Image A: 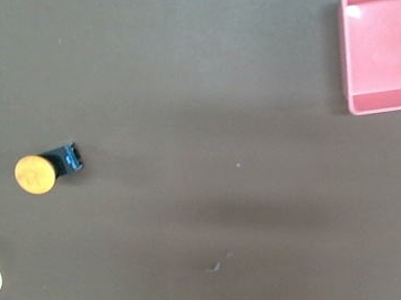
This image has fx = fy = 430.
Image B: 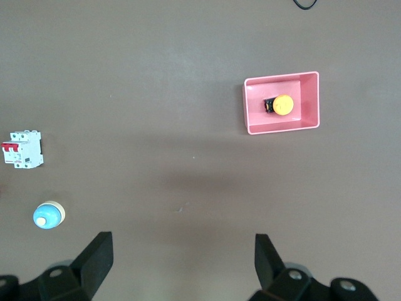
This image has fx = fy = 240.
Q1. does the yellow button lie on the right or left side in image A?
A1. left

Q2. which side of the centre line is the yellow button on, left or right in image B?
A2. right

